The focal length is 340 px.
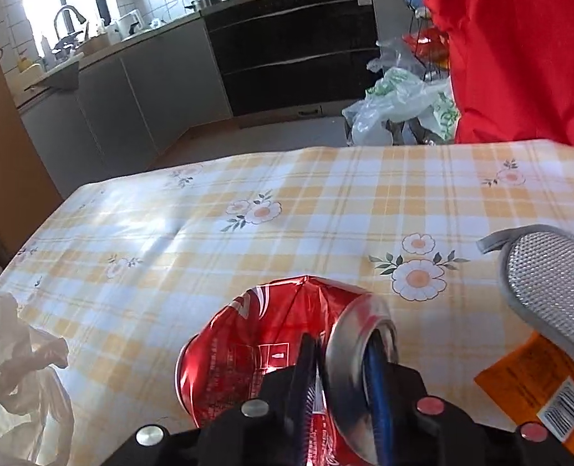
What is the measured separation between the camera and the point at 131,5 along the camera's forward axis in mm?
2069

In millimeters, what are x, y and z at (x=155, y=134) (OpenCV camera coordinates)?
(-764, -566, 1803)

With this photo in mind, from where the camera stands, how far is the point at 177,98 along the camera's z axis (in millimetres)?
1953

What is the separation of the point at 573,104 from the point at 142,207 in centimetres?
56.0

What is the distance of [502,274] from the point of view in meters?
0.171

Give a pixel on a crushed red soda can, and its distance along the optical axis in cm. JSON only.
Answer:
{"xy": [250, 342], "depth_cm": 14.6}

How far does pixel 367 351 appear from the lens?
10.5 cm

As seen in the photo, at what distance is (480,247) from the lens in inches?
7.57

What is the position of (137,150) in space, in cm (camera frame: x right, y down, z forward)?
(-81.1, -44.6, 167.2)

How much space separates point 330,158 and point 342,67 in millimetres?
1473

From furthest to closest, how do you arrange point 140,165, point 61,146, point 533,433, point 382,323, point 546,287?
1. point 140,165
2. point 61,146
3. point 546,287
4. point 382,323
5. point 533,433

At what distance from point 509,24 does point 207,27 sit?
1.820 metres

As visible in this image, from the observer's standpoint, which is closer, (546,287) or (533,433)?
(533,433)

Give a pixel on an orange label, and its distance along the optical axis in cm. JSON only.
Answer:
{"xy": [538, 392], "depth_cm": 13.2}

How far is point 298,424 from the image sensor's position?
2.75 inches

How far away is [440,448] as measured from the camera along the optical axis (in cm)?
5.5

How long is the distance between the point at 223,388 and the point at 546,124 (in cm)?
41.5

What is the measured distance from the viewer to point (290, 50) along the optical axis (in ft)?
5.381

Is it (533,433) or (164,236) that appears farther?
(164,236)
